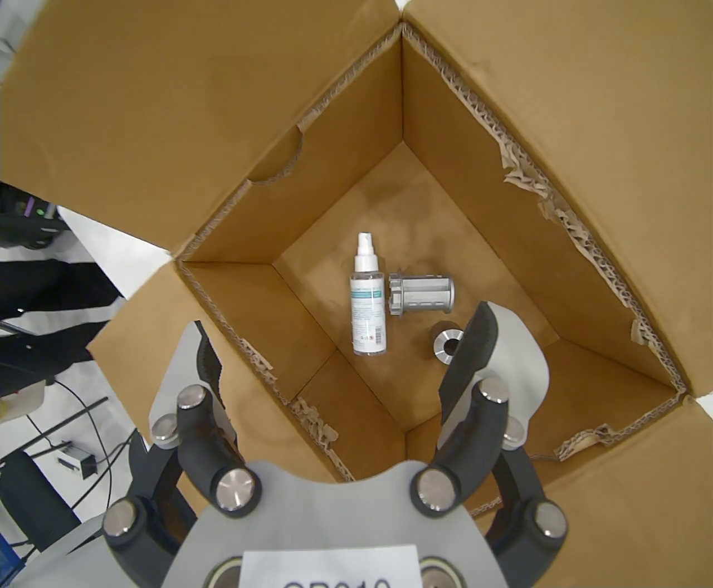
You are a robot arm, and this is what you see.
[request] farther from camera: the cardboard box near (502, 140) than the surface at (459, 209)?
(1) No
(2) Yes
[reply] (1) No
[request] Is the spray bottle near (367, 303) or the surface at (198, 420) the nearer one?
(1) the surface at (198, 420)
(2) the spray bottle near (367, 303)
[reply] (1) the surface at (198, 420)
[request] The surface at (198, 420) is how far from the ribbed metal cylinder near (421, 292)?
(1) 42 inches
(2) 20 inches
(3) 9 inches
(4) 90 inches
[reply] (3) 9 inches
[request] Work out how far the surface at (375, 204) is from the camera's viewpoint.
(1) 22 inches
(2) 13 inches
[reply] (2) 13 inches
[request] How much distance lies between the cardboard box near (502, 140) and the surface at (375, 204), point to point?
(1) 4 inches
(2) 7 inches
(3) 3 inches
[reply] (2) 7 inches
